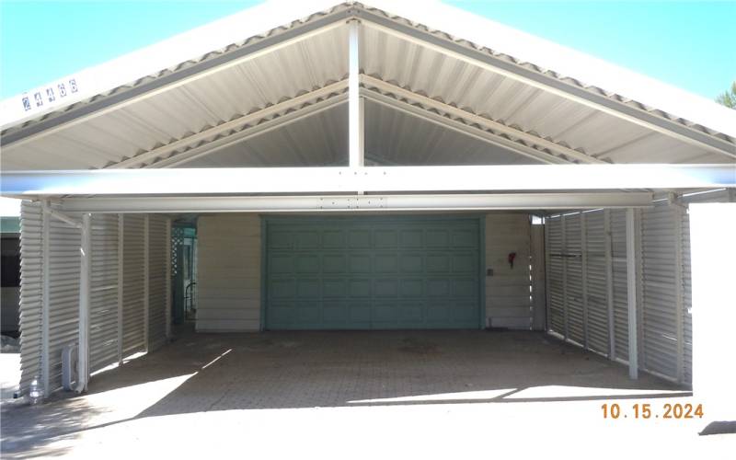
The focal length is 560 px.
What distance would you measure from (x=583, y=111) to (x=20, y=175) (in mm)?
5380

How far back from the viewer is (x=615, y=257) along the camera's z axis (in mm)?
7762

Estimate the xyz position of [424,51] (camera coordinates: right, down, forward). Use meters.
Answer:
(0.56, -1.77, 5.58)

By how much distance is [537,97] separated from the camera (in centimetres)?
592

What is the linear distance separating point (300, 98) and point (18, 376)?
522 cm

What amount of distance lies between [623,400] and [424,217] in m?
5.67

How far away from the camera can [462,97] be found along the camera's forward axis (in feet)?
21.8

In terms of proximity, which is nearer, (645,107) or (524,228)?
(645,107)

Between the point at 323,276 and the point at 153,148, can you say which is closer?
the point at 153,148

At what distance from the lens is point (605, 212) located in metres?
7.98

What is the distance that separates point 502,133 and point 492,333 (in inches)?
176

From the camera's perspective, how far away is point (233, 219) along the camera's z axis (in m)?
10.9

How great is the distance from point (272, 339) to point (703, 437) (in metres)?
6.98

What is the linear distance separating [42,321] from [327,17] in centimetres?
459

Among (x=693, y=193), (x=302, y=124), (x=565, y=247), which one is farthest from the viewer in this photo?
(x=565, y=247)

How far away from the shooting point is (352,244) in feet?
35.9

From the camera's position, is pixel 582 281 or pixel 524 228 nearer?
pixel 582 281

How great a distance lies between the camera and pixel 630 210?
671cm

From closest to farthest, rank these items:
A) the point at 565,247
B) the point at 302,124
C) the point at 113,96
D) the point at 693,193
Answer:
the point at 113,96
the point at 693,193
the point at 302,124
the point at 565,247

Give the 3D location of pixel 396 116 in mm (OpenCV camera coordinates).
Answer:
(403, -1578, 7777)

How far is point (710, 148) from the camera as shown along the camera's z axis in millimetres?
5113

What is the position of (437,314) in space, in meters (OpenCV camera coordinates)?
(1.35, 1.64, 10.90)

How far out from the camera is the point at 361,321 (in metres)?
10.9
